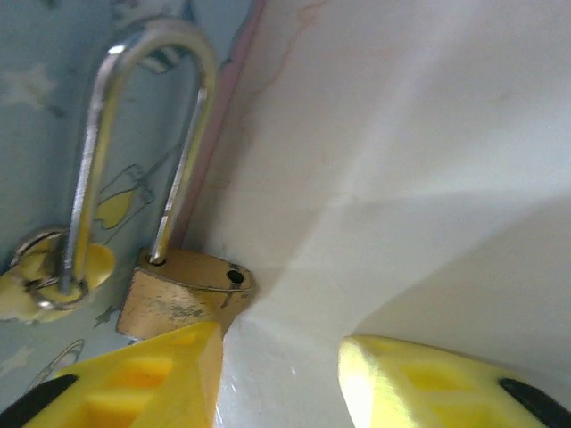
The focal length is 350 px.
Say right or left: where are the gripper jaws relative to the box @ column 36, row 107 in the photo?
Right
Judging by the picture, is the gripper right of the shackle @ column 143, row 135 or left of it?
Right
